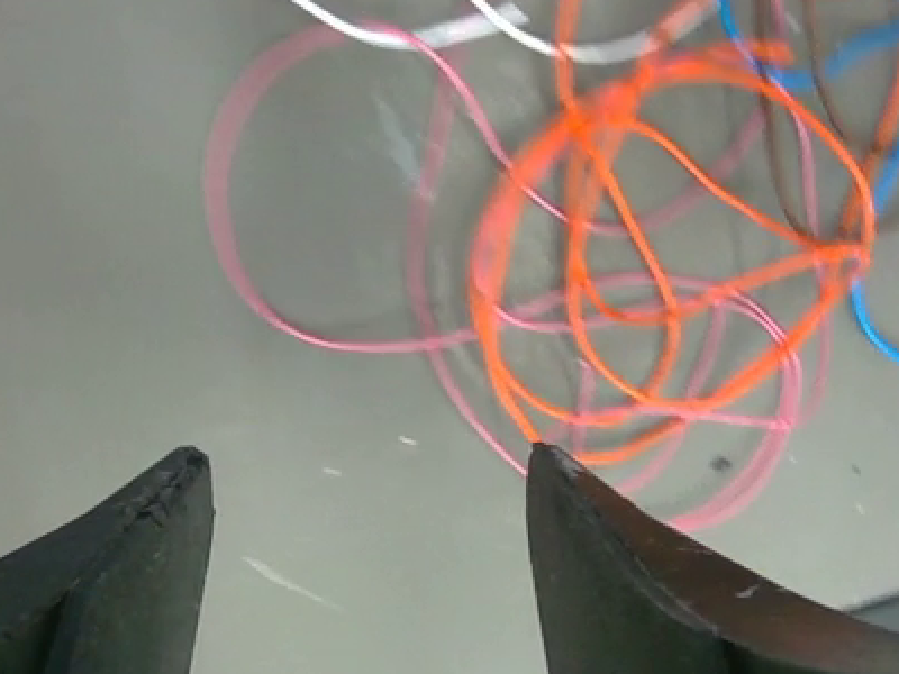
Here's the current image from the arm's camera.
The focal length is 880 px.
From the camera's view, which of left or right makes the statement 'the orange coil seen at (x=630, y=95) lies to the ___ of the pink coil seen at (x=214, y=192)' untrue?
Left.
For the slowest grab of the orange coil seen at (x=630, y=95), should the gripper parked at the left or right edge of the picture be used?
Left.
